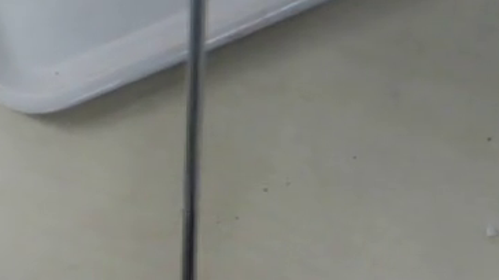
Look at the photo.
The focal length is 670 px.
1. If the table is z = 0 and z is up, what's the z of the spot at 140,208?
0.0 centimetres.
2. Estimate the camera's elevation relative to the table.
23.6 centimetres.
